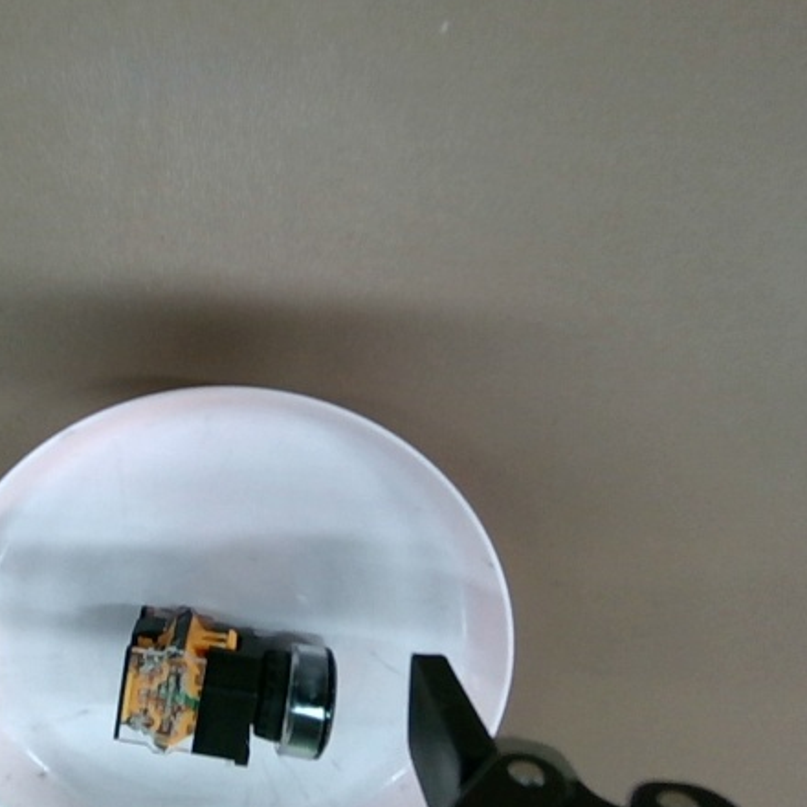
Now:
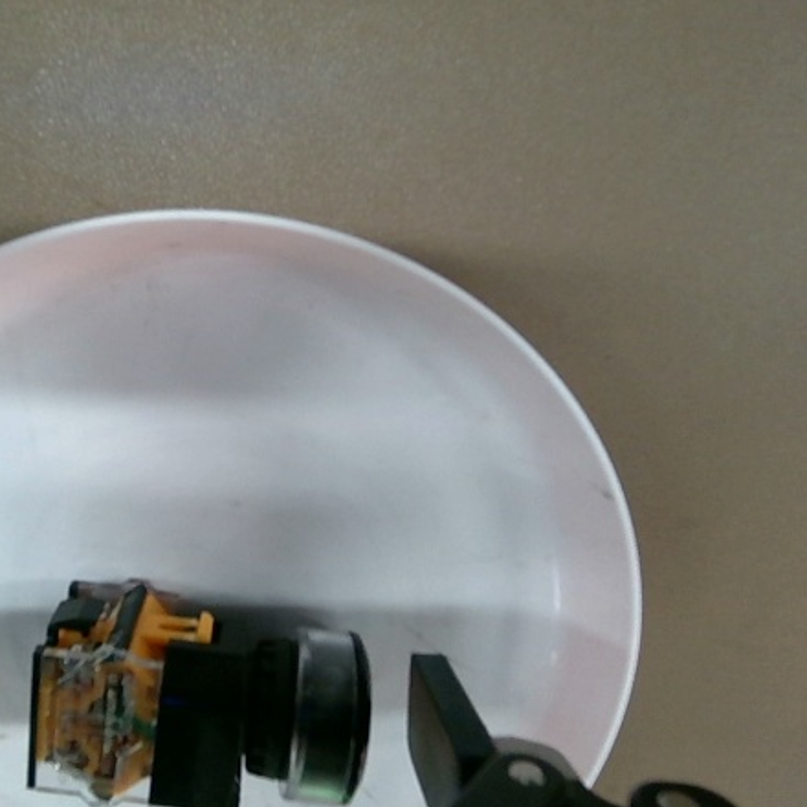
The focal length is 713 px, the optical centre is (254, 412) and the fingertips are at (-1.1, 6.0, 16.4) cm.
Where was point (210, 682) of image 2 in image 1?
[235, 675]
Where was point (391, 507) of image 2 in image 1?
[355, 565]
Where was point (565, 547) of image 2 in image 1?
[469, 596]
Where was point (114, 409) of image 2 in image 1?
[178, 496]
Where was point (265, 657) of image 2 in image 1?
[269, 661]
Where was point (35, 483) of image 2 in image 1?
[124, 540]
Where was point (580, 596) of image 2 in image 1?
[478, 629]
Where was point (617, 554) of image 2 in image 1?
[498, 605]
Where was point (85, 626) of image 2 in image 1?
[154, 635]
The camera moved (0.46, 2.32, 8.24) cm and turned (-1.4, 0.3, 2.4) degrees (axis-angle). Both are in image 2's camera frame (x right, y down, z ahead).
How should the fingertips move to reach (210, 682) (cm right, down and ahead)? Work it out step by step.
Same point in image 1: (235, 675)
Lens distortion: small
Without the rotation = (235, 675) rotated by (1.4, -0.3, -2.4) degrees = (242, 656)
Parallax in x = 242 - 210 = 32 px
Pixels from centre = 242 - 254 = -12 px
Depth = (focal length * move right - pixels from centre * move ahead) / parallax = (713 * 0.46 - (-12) * 8.24) / 32 = (327.98 - (-98.88)) / 32 = 426.86 / 32 = 13.3 cm
Right of the camera = (x - centre x) * depth / focal length = (210 - 254) * 13.3 / 713 = -0.8 cm
Down from the camera = (y - centre y) * depth / focal length = (682 - 412) * 13.3 / 713 = 5.0 cm
From the fingertips = (right, down, depth) - fingertips = (-0.8, 5.0, 13.3) - (-1.1, 6.0, 16.4) = (0.3, -1.0, -3.1) cm
If I closed now, would that point be between the fingertips? maybe
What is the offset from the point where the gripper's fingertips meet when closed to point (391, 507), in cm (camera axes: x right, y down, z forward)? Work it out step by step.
Same point in image 1: (355, 565)
Lens distortion: small
Without the rotation = (355, 565) rotated by (1.4, -0.3, -2.4) degrees = (357, 543)
Parallax in y = 543 - 507 = 36 px
Pixels from centre = 543 - 412 = 131 px
Depth = (focal length * move down - pixels from centre * move ahead) / parallax = (713 * 2.32 - 131 * 8.24) / 36 = (1654.16 - 1079.44) / 36 = 574.72 / 36 = 16.0 cm
Right of the camera = (x - centre x) * depth / focal length = (391 - 254) * 16.0 / 713 = 3.1 cm
Down from the camera = (y - centre y) * depth / focal length = (507 - 412) * 16.0 / 713 = 2.1 cm
From the fingertips = (right, down, depth) - fingertips = (3.1, 2.1, 16.0) - (-1.1, 6.0, 16.4) = (4.2, -3.9, -0.4) cm
If I closed now, would that point be between the fingertips? no
